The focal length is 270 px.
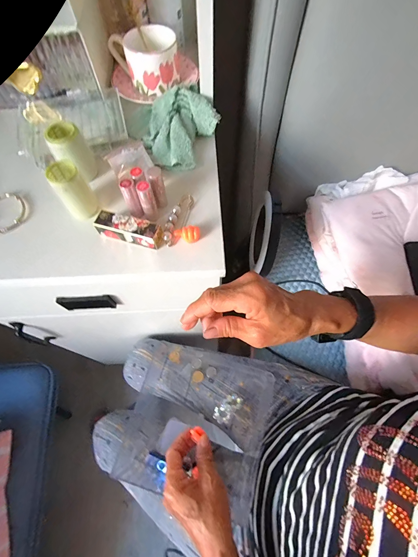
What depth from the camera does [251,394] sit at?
0.496 m

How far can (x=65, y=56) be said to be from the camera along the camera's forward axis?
380mm

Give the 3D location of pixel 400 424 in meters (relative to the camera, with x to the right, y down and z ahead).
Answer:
(0.141, 0.108, 0.200)

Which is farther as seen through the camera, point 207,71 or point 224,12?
point 224,12

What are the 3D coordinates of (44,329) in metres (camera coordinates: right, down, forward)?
(-0.322, 0.101, 0.532)

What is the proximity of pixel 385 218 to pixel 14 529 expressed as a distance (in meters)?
1.051

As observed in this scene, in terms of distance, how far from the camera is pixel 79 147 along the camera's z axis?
337mm

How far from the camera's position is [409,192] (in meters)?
0.503

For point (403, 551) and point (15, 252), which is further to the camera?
point (15, 252)

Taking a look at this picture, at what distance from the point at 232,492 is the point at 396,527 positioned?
0.346 meters

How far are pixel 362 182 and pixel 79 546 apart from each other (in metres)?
1.150

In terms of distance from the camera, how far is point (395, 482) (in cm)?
17.8

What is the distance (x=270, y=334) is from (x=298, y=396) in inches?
11.21

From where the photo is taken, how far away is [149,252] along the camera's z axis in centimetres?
31.9

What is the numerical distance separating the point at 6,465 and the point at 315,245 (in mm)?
906

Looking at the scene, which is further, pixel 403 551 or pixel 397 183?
pixel 397 183

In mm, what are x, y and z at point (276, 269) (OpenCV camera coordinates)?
(164, -22, 663)

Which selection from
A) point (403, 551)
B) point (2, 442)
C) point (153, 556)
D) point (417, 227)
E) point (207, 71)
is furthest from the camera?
point (153, 556)

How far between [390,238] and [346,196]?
0.116m

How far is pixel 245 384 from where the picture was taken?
503mm

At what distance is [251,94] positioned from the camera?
0.444 m

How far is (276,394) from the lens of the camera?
0.484 m

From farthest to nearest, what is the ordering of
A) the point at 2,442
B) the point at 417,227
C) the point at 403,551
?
the point at 2,442 → the point at 417,227 → the point at 403,551
